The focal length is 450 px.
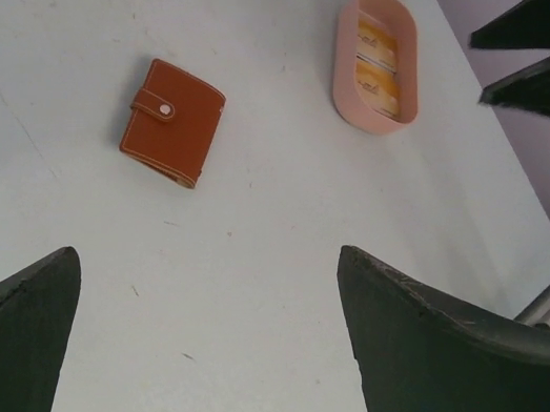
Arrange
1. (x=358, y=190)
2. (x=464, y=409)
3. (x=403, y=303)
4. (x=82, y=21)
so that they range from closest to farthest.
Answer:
(x=464, y=409) → (x=403, y=303) → (x=82, y=21) → (x=358, y=190)

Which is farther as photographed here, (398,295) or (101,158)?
(101,158)

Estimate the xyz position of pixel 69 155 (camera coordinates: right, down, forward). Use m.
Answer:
(-0.171, -0.043, 0.358)

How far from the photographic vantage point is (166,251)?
0.383 m

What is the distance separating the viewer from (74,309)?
0.133m

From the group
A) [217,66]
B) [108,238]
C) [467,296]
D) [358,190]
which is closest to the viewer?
[108,238]

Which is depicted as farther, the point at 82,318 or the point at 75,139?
the point at 75,139

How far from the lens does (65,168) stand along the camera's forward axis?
1.157 feet

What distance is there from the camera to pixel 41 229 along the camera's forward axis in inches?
13.01

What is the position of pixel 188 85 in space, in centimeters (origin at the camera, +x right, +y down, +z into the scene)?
(-8.2, -11.3, 41.7)

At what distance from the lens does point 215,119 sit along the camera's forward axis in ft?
1.399

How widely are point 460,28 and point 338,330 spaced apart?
587 millimetres

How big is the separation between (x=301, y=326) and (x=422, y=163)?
0.288 metres

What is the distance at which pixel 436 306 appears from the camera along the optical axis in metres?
0.097

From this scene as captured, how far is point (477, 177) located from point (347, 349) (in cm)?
34.3

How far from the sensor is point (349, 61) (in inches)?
20.81

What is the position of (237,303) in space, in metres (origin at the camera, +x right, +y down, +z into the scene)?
(-0.035, 0.088, 0.409)

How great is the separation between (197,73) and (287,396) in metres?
0.322

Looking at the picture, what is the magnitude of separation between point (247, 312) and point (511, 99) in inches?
10.55

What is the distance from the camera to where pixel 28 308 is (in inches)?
3.91

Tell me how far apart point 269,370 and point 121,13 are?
366 mm

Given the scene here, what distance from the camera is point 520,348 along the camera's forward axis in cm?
7.1

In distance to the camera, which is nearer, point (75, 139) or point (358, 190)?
point (75, 139)
